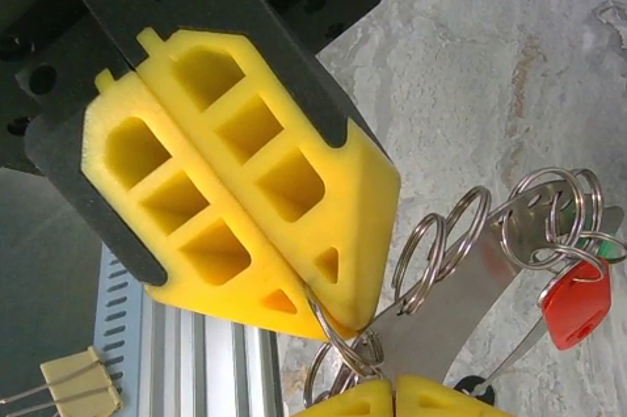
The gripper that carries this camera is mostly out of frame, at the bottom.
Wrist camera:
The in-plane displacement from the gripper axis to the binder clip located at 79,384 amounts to 199mm to the left and 168mm down.
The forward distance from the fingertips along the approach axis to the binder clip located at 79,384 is 179mm.
